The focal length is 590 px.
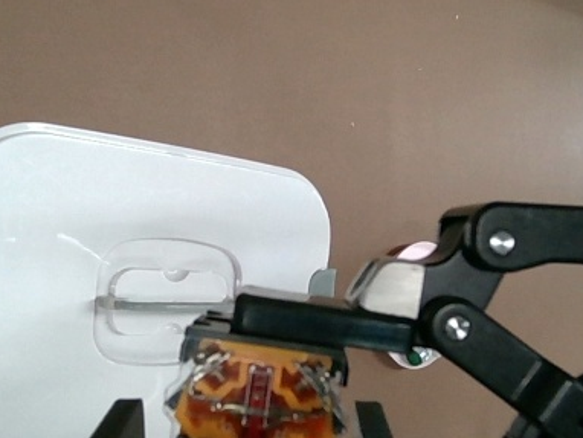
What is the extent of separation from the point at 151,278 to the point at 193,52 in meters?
0.29

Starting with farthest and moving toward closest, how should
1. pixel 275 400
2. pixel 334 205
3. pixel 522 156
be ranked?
pixel 522 156, pixel 334 205, pixel 275 400

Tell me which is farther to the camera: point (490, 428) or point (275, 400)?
point (490, 428)

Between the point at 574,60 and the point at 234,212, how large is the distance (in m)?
0.96

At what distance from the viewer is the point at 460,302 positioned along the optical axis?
9.8 cm

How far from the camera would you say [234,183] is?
1.606 feet

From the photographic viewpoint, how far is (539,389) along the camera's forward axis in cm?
9.4

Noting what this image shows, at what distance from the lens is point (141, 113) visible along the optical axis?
0.60 metres

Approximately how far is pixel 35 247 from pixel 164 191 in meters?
0.10

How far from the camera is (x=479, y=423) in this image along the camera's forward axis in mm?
992

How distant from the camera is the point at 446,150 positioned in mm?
915

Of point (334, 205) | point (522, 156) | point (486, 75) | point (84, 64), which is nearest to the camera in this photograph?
point (84, 64)

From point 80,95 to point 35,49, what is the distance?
5.4cm

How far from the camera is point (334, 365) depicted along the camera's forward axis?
0.09 m

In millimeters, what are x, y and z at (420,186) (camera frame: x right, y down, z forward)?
(190, -47, 877)

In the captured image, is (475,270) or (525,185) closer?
(475,270)

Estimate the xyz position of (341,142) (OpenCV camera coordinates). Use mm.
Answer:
(64, -99, 774)

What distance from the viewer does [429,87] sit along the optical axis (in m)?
0.89

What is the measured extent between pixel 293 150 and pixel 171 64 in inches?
7.22

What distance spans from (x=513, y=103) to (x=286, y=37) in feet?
1.66

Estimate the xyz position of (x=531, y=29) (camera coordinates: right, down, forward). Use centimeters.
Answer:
(43.1, -34.0, 106.6)

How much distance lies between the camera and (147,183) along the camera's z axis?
0.44m

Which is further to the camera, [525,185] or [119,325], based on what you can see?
[525,185]
